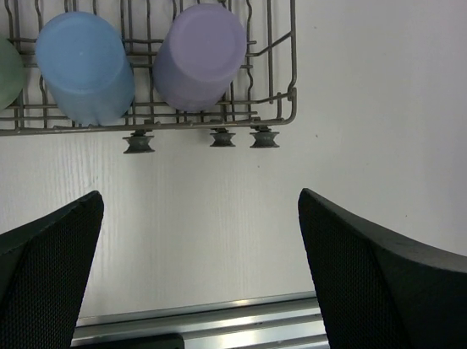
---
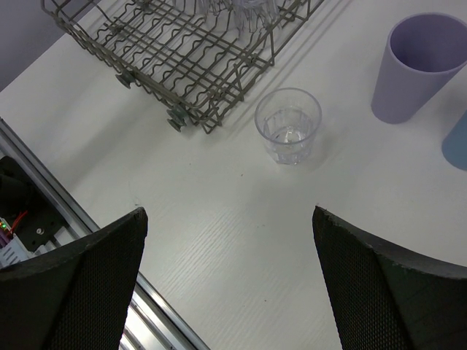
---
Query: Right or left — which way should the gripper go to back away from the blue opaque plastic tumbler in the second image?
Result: left
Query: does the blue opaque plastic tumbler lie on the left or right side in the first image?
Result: left
